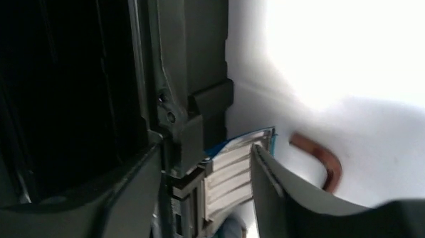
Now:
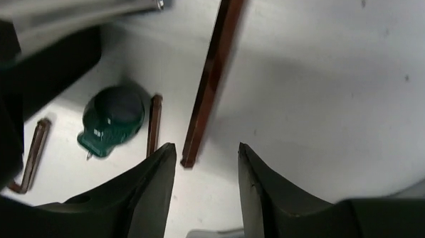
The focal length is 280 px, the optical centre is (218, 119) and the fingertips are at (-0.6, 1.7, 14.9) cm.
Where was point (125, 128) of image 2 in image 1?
out of view
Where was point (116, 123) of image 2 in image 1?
out of view
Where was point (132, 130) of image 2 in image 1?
out of view
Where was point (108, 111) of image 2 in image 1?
[224, 236]
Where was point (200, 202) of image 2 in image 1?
out of view
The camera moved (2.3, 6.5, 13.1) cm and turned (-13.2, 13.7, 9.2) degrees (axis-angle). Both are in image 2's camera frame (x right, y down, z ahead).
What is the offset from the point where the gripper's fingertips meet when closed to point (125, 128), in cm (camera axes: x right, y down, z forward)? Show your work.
Same point in image 1: out of view, so can't triangulate
Depth ≈ 16.1 cm
Right of the camera = (x - centre x) · depth / focal length = (125 - 218) · 16.1 / 280 = -5.3 cm
Down from the camera = (y - centre y) · depth / focal length = (128 - 119) · 16.1 / 280 = 0.5 cm
From the fingertips = (right, down, depth) - fingertips = (-5.3, 0.5, 16.1) - (-0.6, 1.7, 14.9) = (-4.7, -1.2, 1.2) cm
Between the fingers? no
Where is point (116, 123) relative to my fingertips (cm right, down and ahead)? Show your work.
Same point in image 1: out of view, so can't triangulate
Depth ≈ 15.7 cm
Right of the camera = (x - centre x) · depth / focal length = (116 - 218) · 15.7 / 280 = -5.7 cm
Down from the camera = (y - centre y) · depth / focal length = (123 - 119) · 15.7 / 280 = 0.2 cm
From the fingertips = (right, down, depth) - fingertips = (-5.7, 0.2, 15.7) - (-0.6, 1.7, 14.9) = (-5.1, -1.5, 0.8) cm
Between the fingers? no
